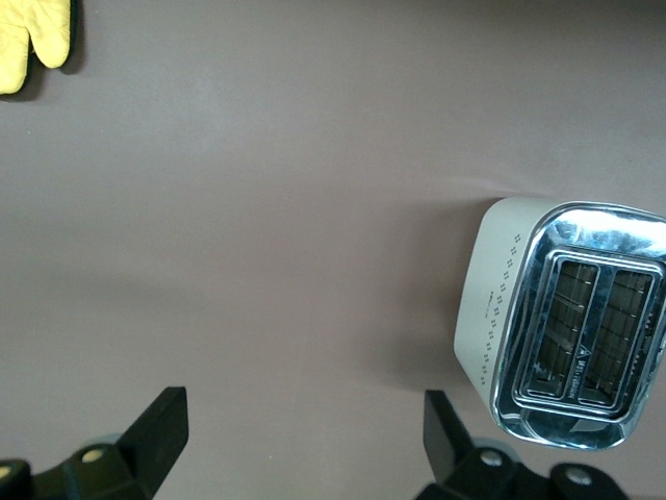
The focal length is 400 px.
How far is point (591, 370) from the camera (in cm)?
43.5
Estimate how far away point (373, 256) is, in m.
0.563
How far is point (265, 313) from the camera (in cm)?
58.0
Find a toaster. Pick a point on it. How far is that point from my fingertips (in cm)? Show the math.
Where the fingertips would meet: at (309, 398), depth: about 16.4 cm
Toaster: at (560, 339), depth: about 41.8 cm
Ahead = object depth - fingertip depth = 41.8 - 16.4 = 25.4 cm
Right of the fingertips: about 24.6 cm
Down from the fingertips: about 3.2 cm
Straight-line distance = sqrt(ahead^2 + right^2 + down^2) = sqrt(25.4^2 + 24.6^2 + 3.2^2) = 35.5 cm
